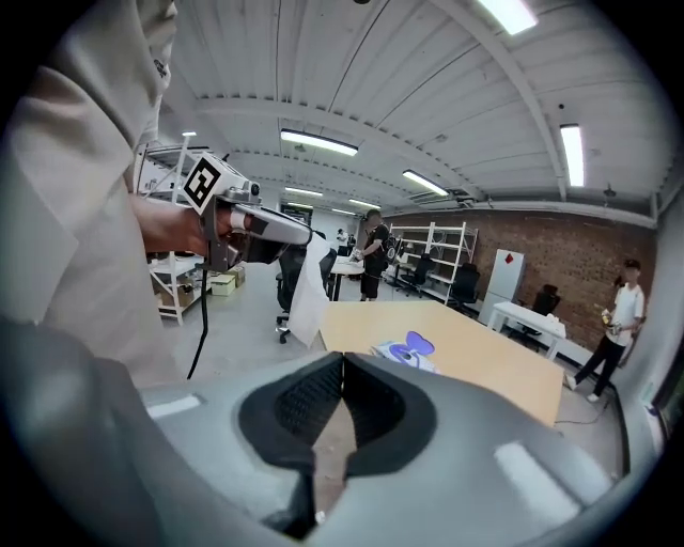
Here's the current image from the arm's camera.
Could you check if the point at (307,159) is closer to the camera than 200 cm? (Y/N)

N

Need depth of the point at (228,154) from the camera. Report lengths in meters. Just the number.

2.196

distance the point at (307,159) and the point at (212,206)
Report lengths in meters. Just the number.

4.472

